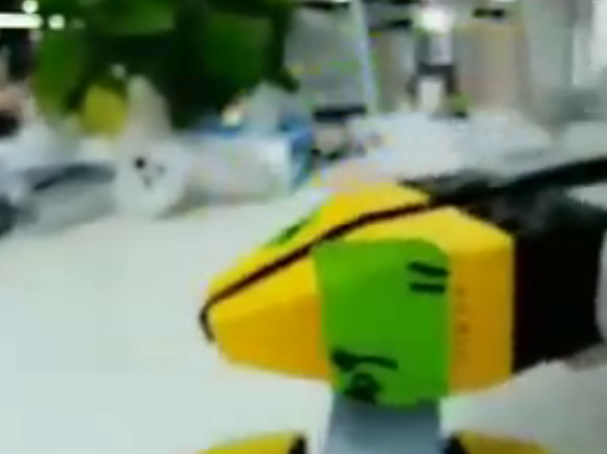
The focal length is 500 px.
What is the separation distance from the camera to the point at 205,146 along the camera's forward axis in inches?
17.14

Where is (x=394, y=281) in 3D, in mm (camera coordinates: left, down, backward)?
(-13, 8, -69)

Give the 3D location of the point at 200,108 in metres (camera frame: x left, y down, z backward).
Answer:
(0.100, -0.110, -0.459)

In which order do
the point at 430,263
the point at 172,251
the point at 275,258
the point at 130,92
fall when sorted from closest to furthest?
the point at 430,263
the point at 275,258
the point at 172,251
the point at 130,92

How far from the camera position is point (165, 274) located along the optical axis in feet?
0.922

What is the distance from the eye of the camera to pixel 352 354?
0.240 ft

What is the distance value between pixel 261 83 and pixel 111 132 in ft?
0.515

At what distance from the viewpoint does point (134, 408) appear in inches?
6.35

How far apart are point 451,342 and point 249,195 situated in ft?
1.219

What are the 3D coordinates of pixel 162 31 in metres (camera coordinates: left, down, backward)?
(0.123, -0.160, -0.385)

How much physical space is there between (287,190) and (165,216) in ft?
0.369

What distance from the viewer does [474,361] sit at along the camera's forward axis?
0.234ft

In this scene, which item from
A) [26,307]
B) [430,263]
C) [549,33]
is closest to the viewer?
[430,263]

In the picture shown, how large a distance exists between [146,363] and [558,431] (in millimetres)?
154

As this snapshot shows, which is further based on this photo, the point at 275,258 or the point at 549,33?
the point at 549,33

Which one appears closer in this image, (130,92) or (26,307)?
(26,307)

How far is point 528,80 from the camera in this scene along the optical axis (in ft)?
16.915

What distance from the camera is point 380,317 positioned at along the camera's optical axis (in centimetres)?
7.1

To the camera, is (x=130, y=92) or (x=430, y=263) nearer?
(x=430, y=263)

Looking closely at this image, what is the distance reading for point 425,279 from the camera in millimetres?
68

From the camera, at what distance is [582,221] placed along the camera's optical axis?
0.230 feet

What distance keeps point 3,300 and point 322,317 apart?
0.834 ft

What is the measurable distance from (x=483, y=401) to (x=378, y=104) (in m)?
0.470
